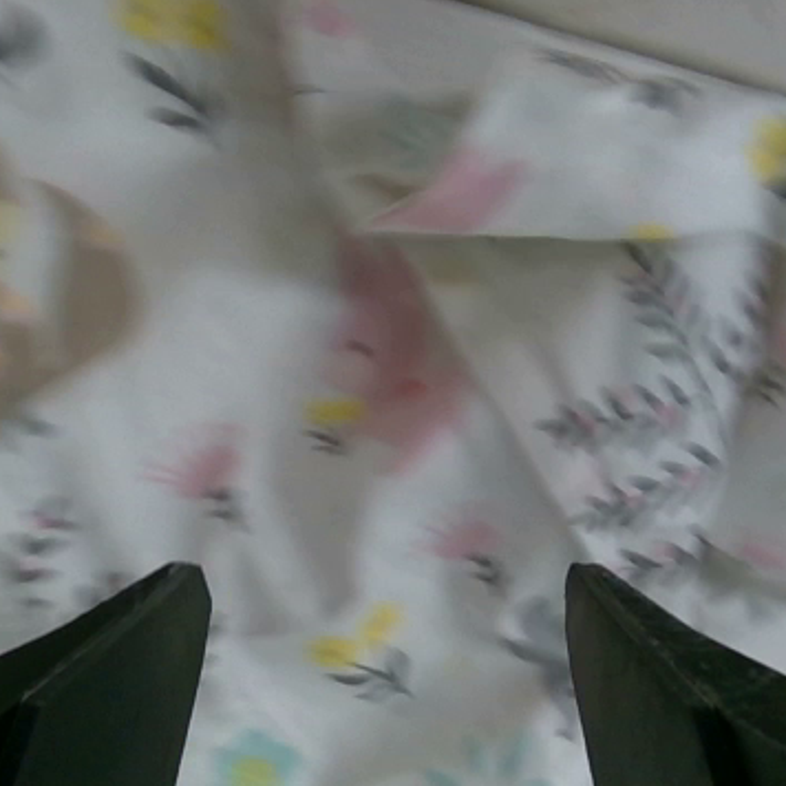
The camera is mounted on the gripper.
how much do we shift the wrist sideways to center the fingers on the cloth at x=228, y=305 left by 4.2cm
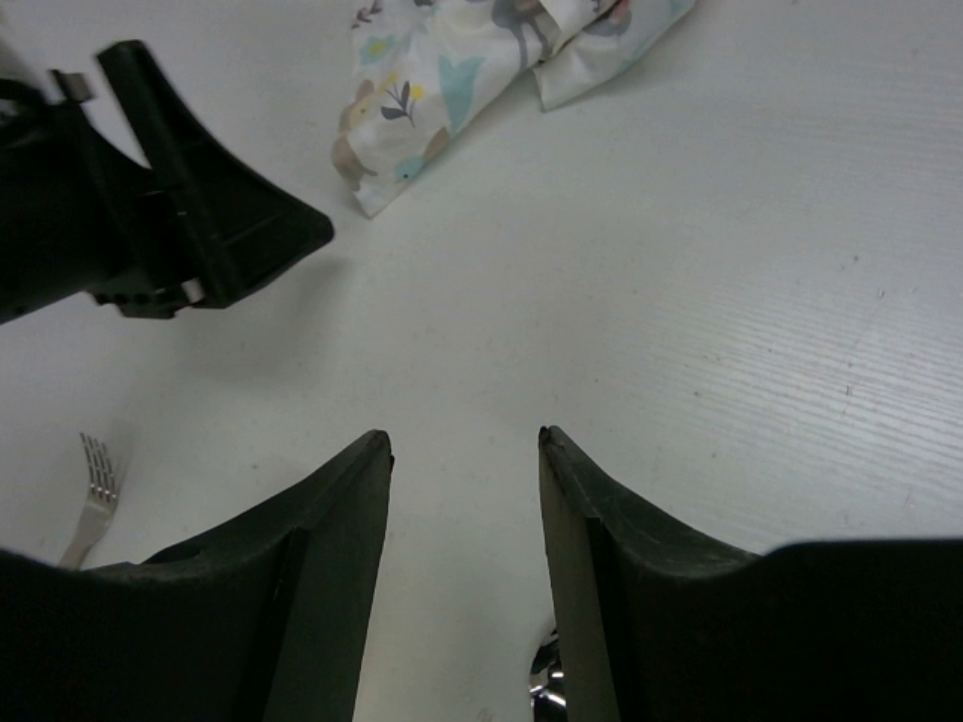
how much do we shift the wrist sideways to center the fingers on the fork left by 22.8cm
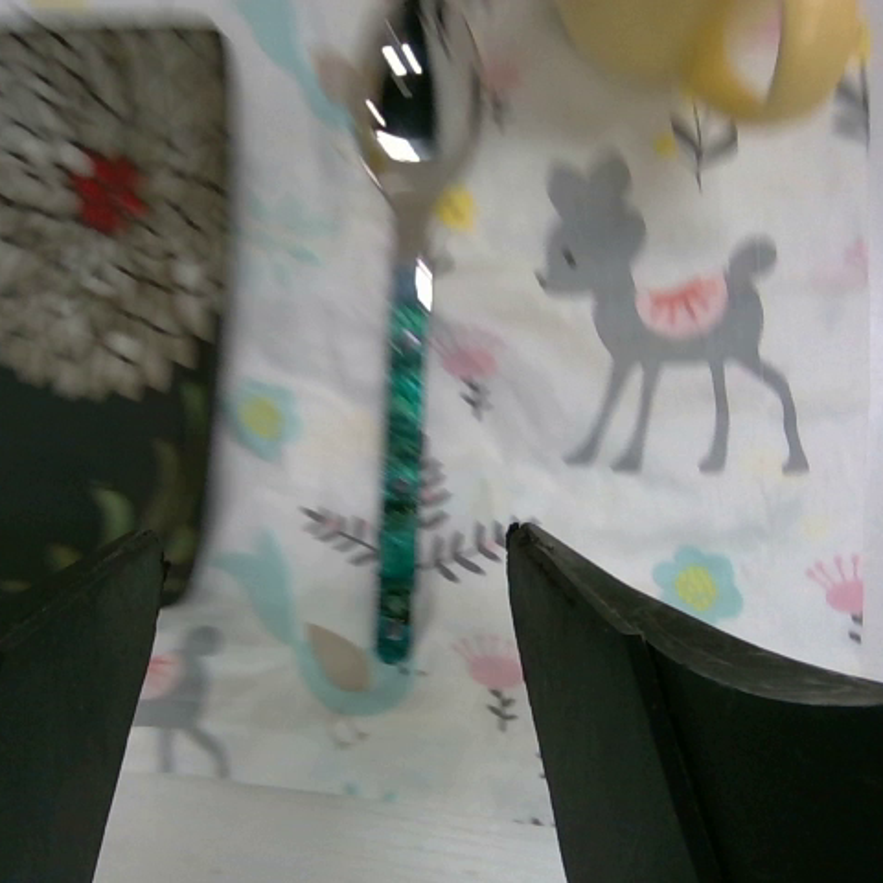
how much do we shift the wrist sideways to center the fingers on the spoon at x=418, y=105 right by 2.4cm
